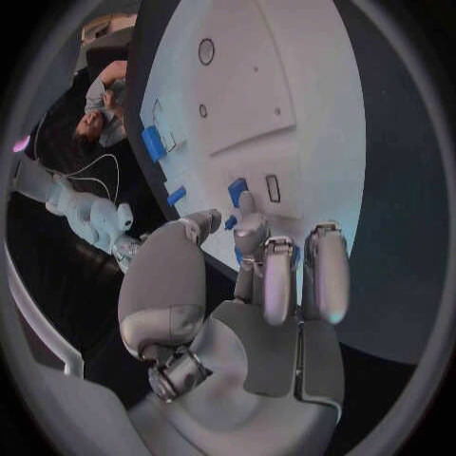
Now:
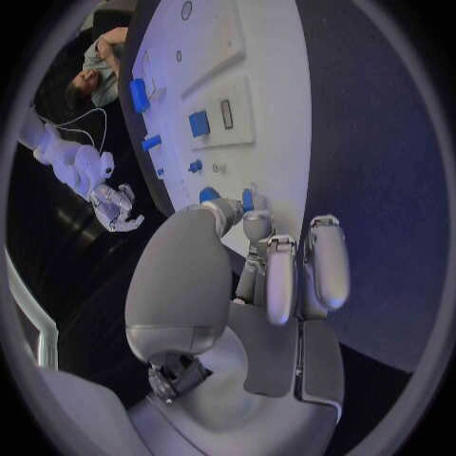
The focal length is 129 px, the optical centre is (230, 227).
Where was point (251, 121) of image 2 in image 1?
[300, 198]
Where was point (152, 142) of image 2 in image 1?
[176, 196]
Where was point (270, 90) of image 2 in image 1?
[321, 170]
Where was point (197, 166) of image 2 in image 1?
[232, 224]
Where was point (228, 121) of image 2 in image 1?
[274, 195]
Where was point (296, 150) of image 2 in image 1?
[342, 226]
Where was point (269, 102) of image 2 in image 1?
[320, 181]
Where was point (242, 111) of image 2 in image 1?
[292, 189]
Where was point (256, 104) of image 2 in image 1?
[305, 181]
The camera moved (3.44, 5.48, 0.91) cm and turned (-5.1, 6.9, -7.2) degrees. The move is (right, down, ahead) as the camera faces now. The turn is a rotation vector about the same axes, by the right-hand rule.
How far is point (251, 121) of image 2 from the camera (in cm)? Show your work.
Same point in image 1: (300, 198)
Lens distortion: too large to triangulate
Depth by eye ≈ 10.3 cm
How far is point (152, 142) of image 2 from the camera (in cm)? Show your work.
Same point in image 1: (176, 196)
Lens distortion: too large to triangulate
Depth by eye ≈ 20.4 cm
